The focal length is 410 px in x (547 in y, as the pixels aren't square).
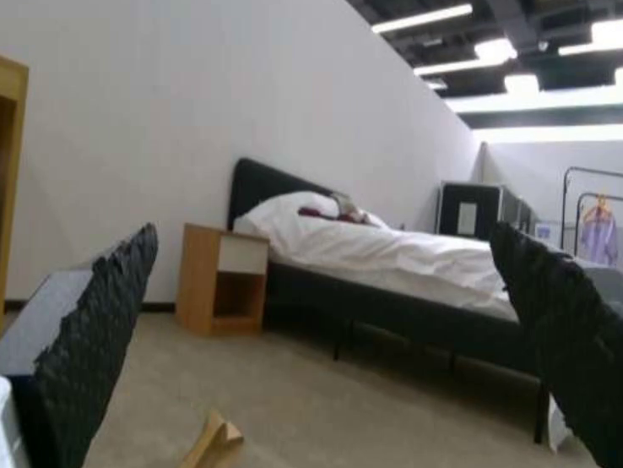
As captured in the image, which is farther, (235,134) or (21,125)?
(235,134)

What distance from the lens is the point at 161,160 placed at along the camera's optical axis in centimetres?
245.0

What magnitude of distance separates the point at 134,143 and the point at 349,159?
2.03 metres

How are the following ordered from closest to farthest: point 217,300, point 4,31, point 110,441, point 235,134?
1. point 110,441
2. point 4,31
3. point 217,300
4. point 235,134

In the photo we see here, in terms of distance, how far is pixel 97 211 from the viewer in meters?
2.18

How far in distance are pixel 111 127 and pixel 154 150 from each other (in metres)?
0.27

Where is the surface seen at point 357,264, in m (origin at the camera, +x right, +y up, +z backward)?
(0.239, -0.119, -2.185)

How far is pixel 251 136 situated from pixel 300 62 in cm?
68.0

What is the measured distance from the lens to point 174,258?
2.55 meters

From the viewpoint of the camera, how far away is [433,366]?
2.50 m

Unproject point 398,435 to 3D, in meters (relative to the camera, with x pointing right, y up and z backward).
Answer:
(0.299, -0.524, -1.438)

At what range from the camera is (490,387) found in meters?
2.23

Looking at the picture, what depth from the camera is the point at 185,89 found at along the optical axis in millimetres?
2535

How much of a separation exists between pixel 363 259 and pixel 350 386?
53.2cm

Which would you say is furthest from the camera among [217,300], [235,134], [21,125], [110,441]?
[235,134]

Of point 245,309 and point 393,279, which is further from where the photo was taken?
point 245,309

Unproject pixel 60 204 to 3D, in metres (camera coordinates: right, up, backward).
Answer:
(-1.285, 0.113, -2.041)

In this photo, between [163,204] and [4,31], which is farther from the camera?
[163,204]

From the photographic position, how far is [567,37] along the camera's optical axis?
262.88 inches

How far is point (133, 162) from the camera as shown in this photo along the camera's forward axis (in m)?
2.32

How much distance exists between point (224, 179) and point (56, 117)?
106.0 cm

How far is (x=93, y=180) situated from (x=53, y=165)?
19.8cm

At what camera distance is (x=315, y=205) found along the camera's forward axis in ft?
8.82
